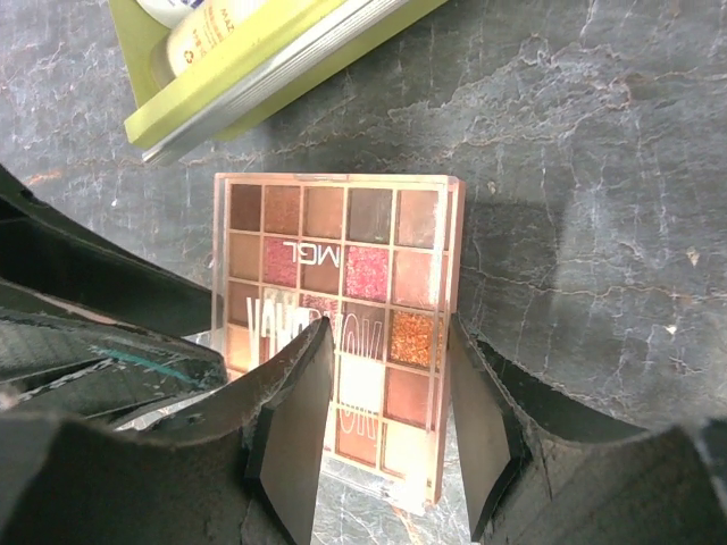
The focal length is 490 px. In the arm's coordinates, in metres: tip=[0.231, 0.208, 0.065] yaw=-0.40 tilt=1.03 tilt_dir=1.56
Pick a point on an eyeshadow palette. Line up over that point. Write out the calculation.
Eyeshadow palette: at (337, 243)
Spot straight below the gripper: (403, 327)
Offset right in the picture ≈ -0.025 m
Offset up in the picture ≈ 0.028 m
Picture right, in the arm's axes = (cos(yaw), sin(yaw)) = (cos(-0.40), sin(-0.40)) = (0.921, -0.389)
Picture up, in the arm's axes = (-sin(yaw), cos(yaw)) = (0.389, 0.921)
Move = offset right × picture right + offset up × picture up = -0.025 × (0.921, -0.389) + 0.028 × (0.389, 0.921) = (-0.012, 0.036) m
New position = tip + move = (0.231, 0.208) + (-0.012, 0.036) = (0.219, 0.244) m
Distance to move = √((-0.012)² + 0.036²) = 0.038 m
Lined up to begin with (within 0.02 m)? 0.038 ≥ 0.02, so no
